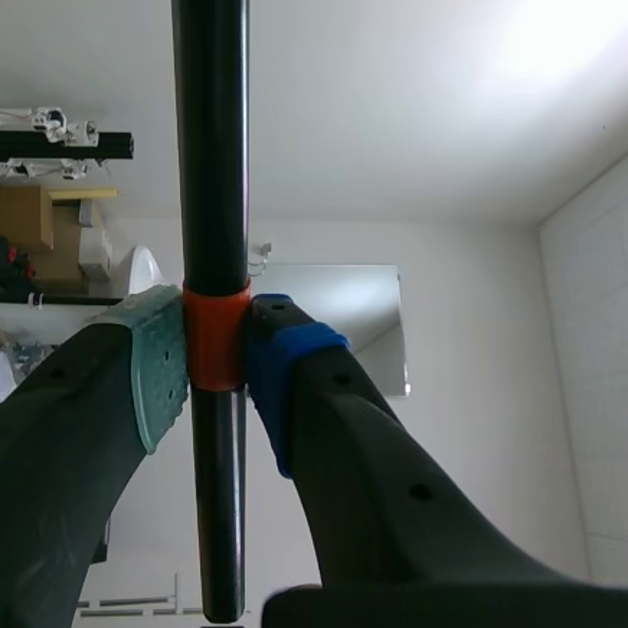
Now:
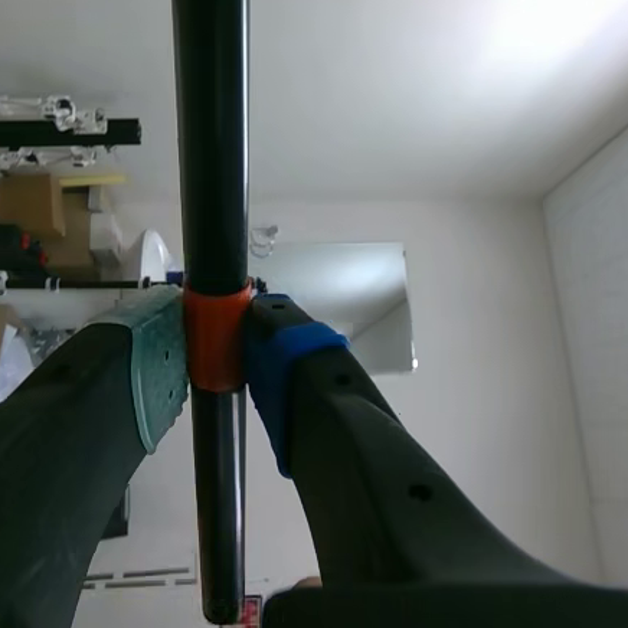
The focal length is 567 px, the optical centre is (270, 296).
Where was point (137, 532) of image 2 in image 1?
[116, 559]
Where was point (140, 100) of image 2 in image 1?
[133, 113]
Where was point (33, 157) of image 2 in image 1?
[23, 168]
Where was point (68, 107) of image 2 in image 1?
[59, 119]
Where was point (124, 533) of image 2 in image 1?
[104, 559]
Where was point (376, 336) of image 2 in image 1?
[368, 358]
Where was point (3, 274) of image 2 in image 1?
out of view
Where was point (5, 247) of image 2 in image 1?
out of view
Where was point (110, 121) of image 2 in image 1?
[101, 134]
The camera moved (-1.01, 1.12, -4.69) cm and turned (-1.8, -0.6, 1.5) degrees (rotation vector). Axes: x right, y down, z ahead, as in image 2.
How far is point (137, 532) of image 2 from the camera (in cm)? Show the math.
In image 1: (116, 559)
Lens distortion: small
Corrected for the turn = (116, 559) rotated by (1.8, 0.6, -1.5) degrees = (131, 541)
Parallax in y = 541 - 532 = 9 px, too small to triangulate
Depth: about 241.7 cm
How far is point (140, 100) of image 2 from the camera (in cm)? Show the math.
In image 1: (133, 113)
Lens distortion: small
Corrected for the turn = (133, 113) rotated by (1.8, 0.6, -1.5) degrees = (133, 97)
Parallax in x = 133 - 140 = -7 px, too small to triangulate
Depth: about 194.4 cm
